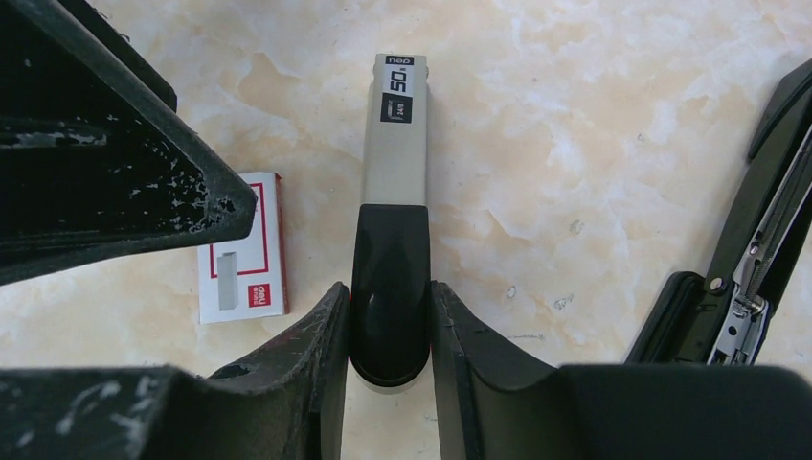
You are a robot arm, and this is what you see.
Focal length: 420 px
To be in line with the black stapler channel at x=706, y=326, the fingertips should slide 12.9cm to the right.
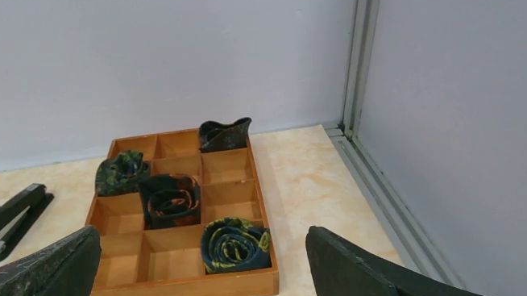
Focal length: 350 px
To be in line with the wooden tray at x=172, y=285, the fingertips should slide 4.5cm to the left.
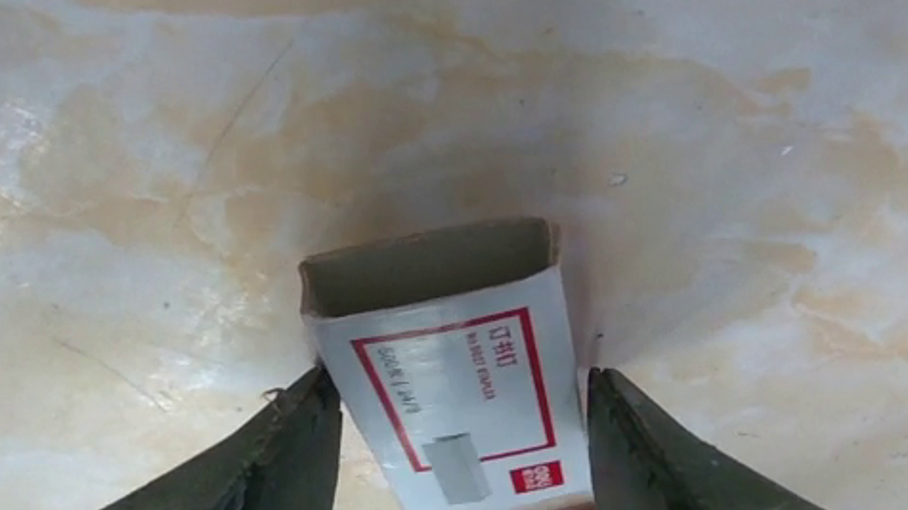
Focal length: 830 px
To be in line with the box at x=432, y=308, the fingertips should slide 0.4cm to the left.
